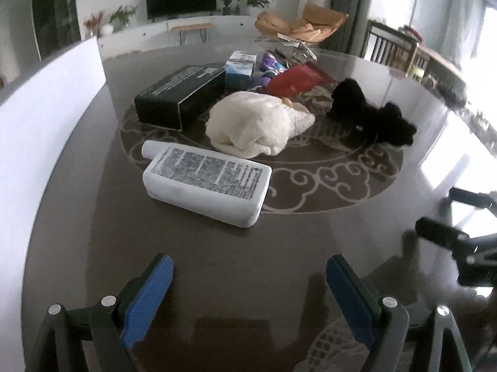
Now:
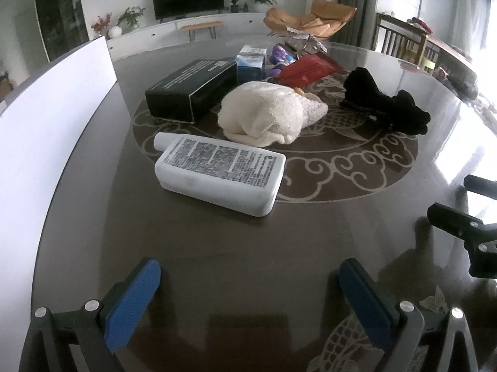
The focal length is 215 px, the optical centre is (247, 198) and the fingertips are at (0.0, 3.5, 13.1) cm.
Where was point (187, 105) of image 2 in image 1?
[176, 112]
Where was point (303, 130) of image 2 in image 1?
[290, 140]
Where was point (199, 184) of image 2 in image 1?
[185, 194]
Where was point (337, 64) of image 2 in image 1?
[326, 75]
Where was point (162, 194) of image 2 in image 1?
[149, 203]
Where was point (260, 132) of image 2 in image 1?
[247, 144]
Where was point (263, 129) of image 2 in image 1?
[250, 141]
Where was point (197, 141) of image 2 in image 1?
[185, 150]
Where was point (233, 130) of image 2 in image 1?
[221, 140]
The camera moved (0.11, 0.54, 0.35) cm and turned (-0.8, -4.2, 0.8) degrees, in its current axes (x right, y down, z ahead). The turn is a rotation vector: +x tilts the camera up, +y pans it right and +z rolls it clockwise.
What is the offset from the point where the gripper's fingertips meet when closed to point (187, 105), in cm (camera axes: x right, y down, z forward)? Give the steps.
Same point in image 1: (176, 112)
Lens distortion: too large to triangulate
Depth: about 18.2 cm
Right of the camera: about -5.5 cm
Down from the camera: about -8.8 cm
Offset = (right, down, depth) - fingertips = (-5.5, -8.8, 18.2) - (0.0, 3.5, 13.1) = (-5.5, -12.3, 5.1) cm
Would closing now pinch that exact spot? no
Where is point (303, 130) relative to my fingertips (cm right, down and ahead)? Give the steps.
Same point in image 1: (290, 140)
Lens distortion: small
Without the rotation = (290, 140) rotated by (0.8, 4.2, -0.8) degrees = (306, 135)
Disparity in y = 135 - 130 = 5 px, too small to triangulate
Depth: about 19.5 cm
Right of the camera: about 5.5 cm
Down from the camera: about -6.6 cm
Offset = (right, down, depth) - fingertips = (5.5, -6.6, 19.5) - (0.0, 3.5, 13.1) = (5.5, -10.1, 6.4) cm
Would closing now pinch that exact spot? no
